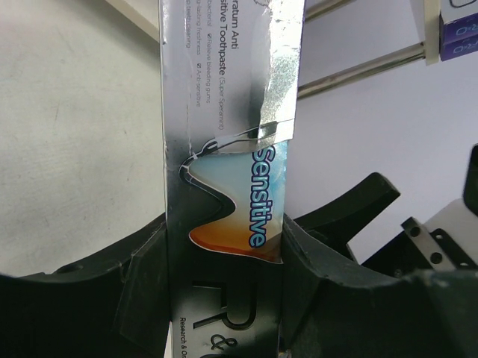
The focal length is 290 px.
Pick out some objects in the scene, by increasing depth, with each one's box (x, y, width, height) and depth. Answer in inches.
1. purple box: [441, 13, 37, 32]; 13.4 in
2. purple box: [440, 35, 38, 26]; 14.4 in
3. metal rod: [298, 43, 127, 57]; 16.0 in

